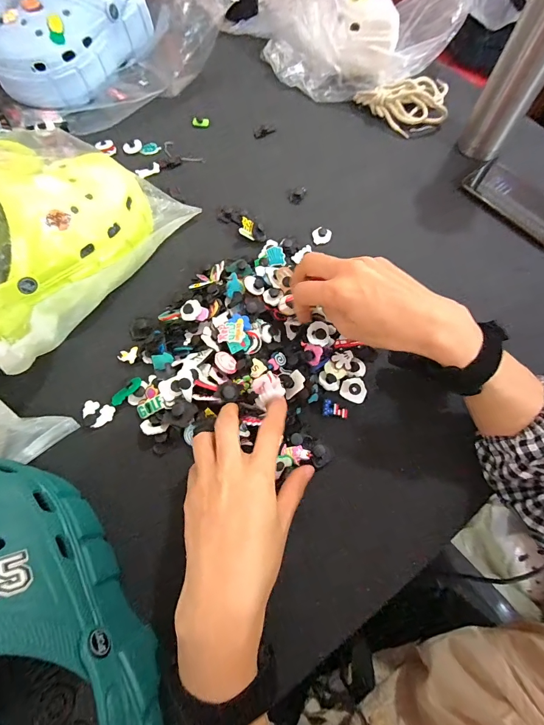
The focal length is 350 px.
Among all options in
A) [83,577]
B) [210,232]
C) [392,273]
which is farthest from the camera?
[210,232]

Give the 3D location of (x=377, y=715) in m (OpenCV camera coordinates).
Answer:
(0.088, 0.295, 0.289)

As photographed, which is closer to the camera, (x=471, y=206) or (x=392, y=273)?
(x=392, y=273)

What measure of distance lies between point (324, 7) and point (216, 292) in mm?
508

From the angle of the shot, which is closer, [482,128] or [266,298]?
[266,298]

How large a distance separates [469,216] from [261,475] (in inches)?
17.95

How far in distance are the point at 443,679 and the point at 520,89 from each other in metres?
0.624

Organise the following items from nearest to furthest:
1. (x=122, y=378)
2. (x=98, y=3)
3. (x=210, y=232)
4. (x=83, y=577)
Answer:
(x=83, y=577), (x=122, y=378), (x=210, y=232), (x=98, y=3)

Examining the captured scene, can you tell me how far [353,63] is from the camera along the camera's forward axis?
0.517m

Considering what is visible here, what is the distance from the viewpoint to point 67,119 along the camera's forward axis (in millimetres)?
505

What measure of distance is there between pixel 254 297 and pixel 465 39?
121.2 cm

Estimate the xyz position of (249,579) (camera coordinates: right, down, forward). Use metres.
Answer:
(-0.013, 0.132, 0.210)

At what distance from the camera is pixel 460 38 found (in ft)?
3.329

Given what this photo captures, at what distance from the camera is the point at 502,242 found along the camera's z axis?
468 mm

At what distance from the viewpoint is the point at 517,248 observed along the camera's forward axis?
46.0cm

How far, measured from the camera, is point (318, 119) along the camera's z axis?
0.536 m

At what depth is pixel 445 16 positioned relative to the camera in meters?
0.500

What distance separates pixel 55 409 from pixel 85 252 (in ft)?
0.518

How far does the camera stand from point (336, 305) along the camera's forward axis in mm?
288

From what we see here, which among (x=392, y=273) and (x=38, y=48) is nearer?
(x=392, y=273)

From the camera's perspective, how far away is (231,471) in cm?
25.2

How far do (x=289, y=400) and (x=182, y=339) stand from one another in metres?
0.134

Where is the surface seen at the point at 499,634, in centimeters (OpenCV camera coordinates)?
(18.8, 22.5, 28.7)
